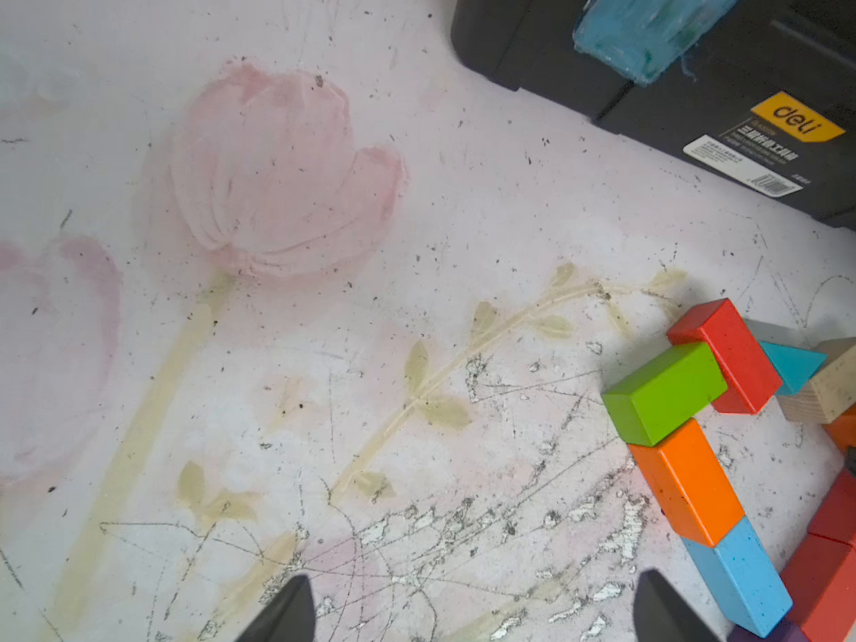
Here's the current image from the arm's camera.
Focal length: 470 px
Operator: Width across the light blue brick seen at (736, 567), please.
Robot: 36 mm
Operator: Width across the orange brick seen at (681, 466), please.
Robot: 39 mm
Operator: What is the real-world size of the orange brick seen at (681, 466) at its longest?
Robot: 60 mm
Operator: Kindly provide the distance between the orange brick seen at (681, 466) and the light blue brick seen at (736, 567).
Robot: 62 mm
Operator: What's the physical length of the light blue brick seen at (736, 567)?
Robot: 55 mm
